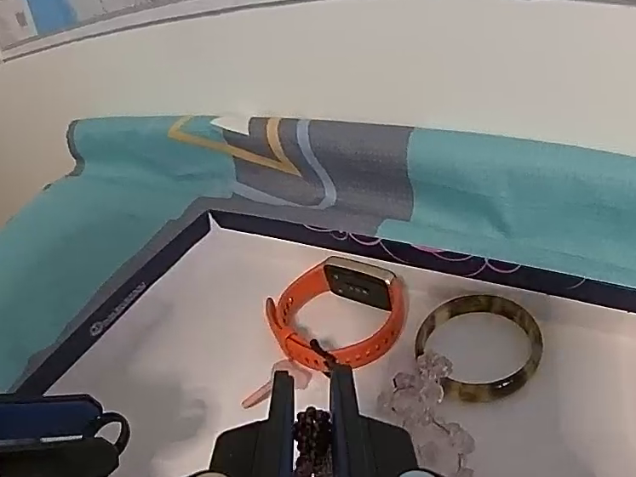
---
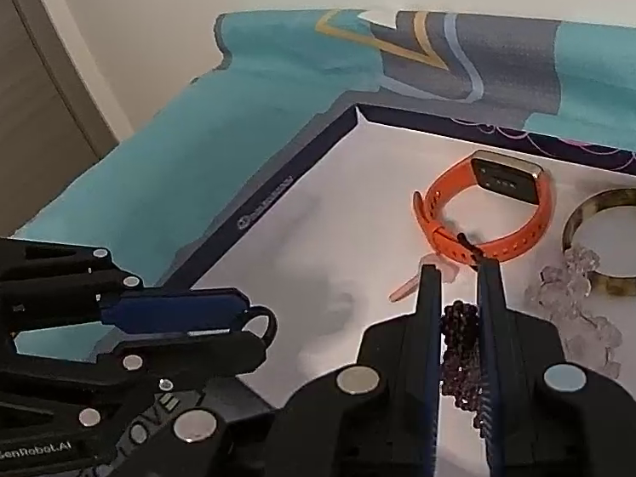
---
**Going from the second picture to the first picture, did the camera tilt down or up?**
Up.

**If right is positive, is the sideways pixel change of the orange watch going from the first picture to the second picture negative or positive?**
Positive.

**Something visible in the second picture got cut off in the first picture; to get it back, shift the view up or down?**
Down.

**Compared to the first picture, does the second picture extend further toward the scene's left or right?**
Left.

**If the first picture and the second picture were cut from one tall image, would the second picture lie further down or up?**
Down.

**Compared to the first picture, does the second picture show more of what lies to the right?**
No.

